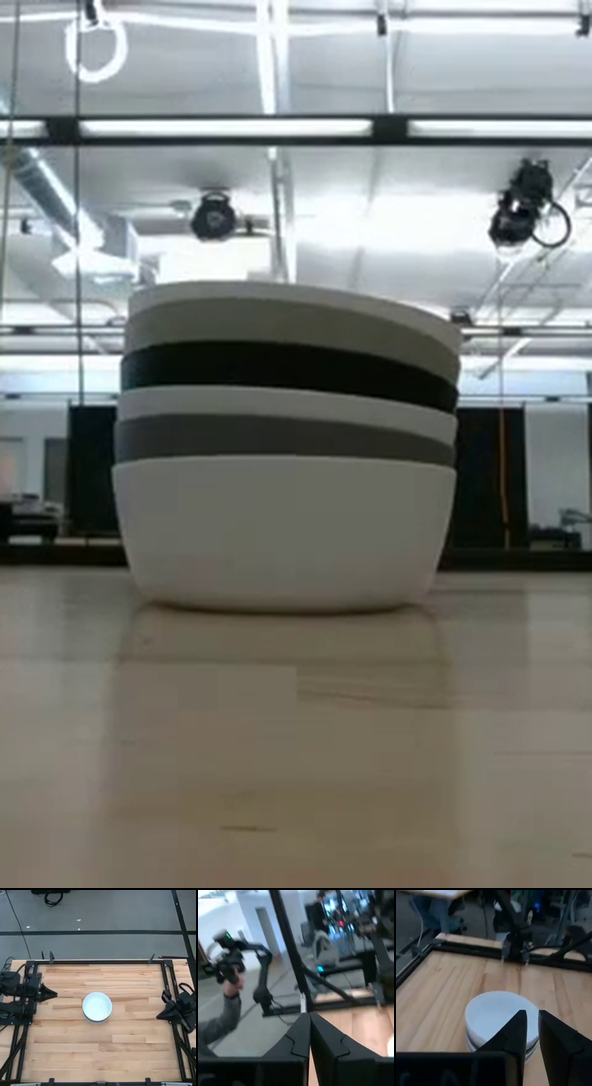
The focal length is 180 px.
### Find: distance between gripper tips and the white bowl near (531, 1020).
about 0.258 m

